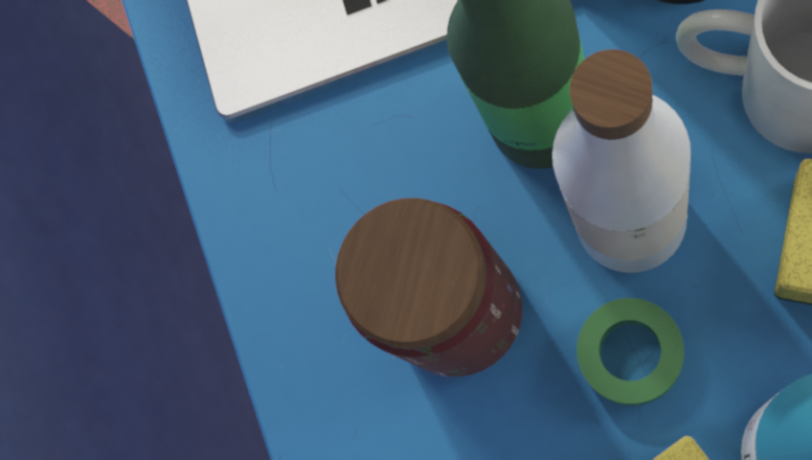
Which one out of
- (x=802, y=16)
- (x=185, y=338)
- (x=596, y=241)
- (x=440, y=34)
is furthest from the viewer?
(x=185, y=338)

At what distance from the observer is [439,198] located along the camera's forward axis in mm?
692

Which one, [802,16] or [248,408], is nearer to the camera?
[802,16]

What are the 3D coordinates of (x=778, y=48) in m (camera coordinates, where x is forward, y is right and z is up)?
(0.664, 0.204, 0.099)

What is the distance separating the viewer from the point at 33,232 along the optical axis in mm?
869

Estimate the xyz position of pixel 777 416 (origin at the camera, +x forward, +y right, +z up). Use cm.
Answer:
(49.0, 15.0, -7.5)

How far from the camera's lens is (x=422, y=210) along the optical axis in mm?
552

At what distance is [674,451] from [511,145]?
17.8cm

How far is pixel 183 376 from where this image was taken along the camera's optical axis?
41.22 inches

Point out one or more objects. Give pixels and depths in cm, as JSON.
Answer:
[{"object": "mug", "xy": [764, 78], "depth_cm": 58.4}, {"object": "jar", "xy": [428, 287], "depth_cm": 54.5}]

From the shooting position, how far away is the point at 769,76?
57.5cm

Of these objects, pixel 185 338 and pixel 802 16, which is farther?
pixel 185 338

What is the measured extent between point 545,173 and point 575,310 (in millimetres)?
79

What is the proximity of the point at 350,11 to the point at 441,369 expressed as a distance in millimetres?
225

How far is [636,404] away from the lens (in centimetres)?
64.0

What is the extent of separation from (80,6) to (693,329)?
761 millimetres

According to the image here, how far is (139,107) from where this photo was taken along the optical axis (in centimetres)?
123.3

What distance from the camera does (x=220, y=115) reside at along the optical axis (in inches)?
28.32
